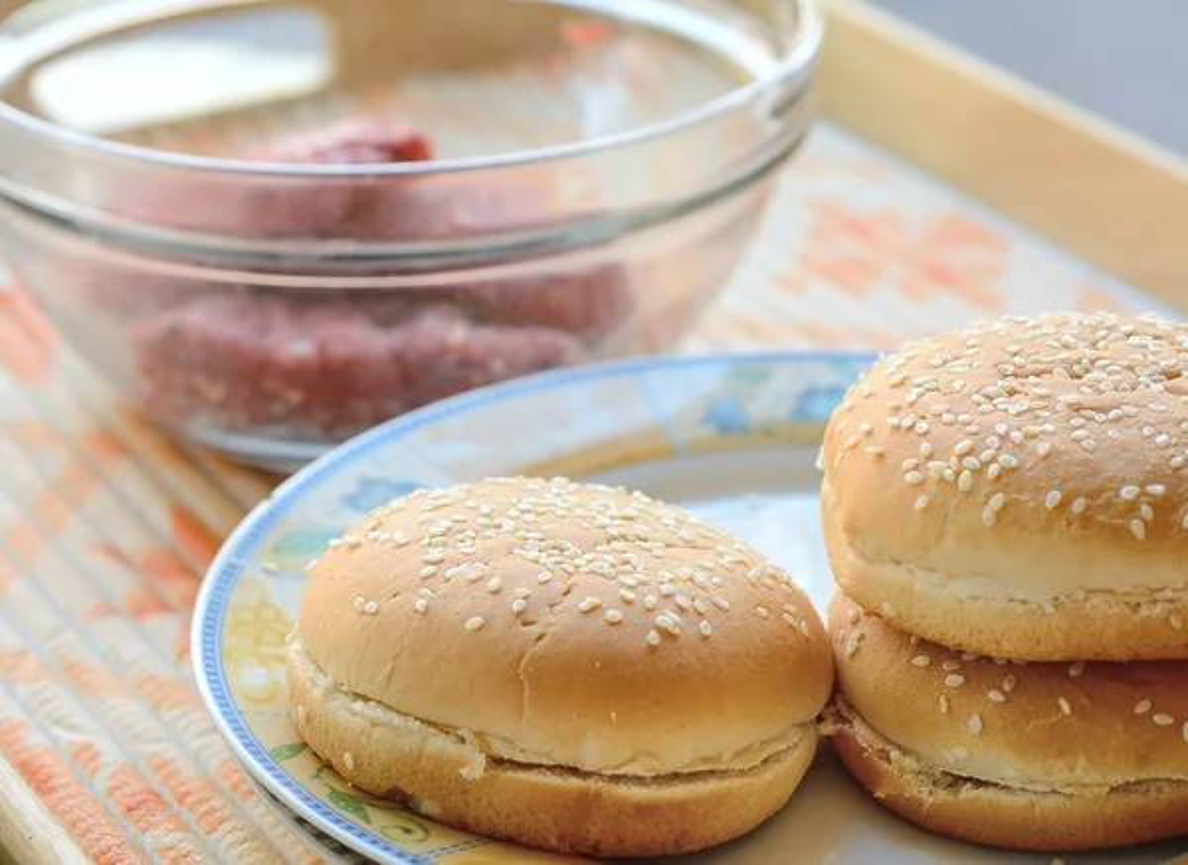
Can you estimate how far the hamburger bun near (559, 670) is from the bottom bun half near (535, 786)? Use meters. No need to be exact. approx. 0.02 m
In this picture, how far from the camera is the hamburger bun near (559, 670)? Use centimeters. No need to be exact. approx. 53 cm
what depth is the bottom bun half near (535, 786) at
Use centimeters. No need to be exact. approx. 52 cm
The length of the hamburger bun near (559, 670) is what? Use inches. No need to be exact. approx. 4 in
